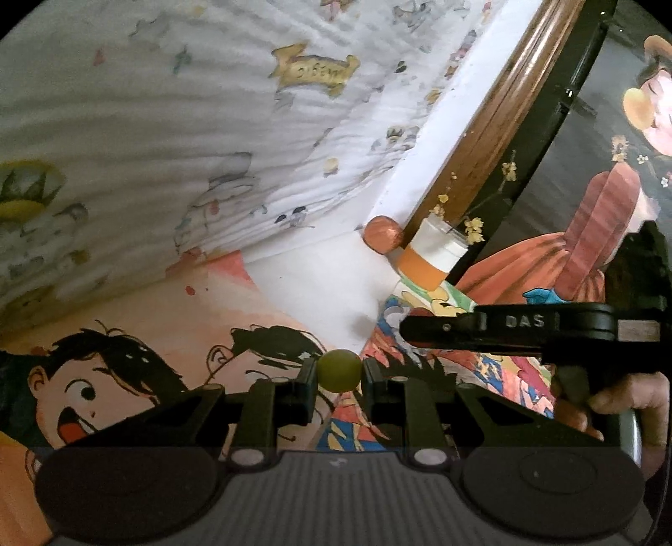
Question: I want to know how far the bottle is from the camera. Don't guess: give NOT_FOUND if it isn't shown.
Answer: NOT_FOUND

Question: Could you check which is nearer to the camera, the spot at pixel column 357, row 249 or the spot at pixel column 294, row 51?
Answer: The spot at pixel column 294, row 51.

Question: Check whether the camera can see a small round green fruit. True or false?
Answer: True.

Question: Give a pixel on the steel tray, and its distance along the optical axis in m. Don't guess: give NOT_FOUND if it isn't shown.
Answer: NOT_FOUND

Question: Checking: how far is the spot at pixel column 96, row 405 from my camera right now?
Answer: 0.099 meters.

